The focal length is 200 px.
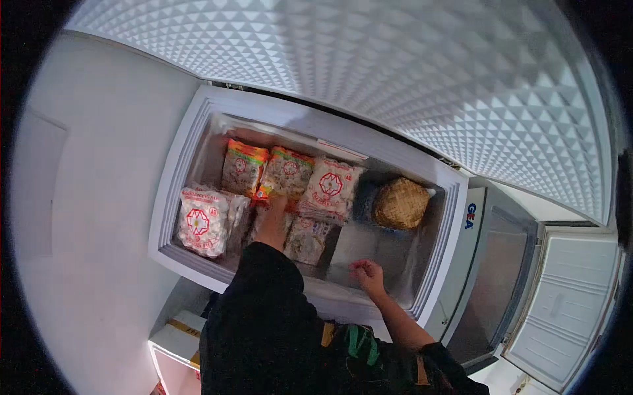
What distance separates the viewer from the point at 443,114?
218 millimetres

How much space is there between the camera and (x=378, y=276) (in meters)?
0.465

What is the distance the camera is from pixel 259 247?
0.390 m

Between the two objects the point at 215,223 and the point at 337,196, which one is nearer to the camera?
the point at 215,223

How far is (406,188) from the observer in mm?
598

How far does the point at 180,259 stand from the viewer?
0.435m

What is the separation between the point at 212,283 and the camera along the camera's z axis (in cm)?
41.2

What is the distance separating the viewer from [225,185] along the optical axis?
29.04 inches

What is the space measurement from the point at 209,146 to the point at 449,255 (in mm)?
823

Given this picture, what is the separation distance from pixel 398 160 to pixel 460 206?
0.843 feet

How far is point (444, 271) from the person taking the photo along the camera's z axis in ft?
1.674

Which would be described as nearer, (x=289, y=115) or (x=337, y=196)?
(x=289, y=115)

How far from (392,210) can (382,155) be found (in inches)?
6.82

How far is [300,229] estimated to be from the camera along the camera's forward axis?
799 millimetres

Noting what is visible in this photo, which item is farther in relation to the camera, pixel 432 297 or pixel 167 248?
pixel 432 297

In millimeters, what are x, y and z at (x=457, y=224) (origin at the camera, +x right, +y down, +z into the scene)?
(426, 74, 525)

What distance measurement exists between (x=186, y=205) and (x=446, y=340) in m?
0.977

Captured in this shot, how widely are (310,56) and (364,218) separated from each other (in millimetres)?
769

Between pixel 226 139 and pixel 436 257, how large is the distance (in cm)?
81.7

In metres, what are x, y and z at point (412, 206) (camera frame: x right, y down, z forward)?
(0.287, 0.017, 0.594)

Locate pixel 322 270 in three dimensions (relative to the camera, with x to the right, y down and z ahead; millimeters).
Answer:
(8, 303, 852)
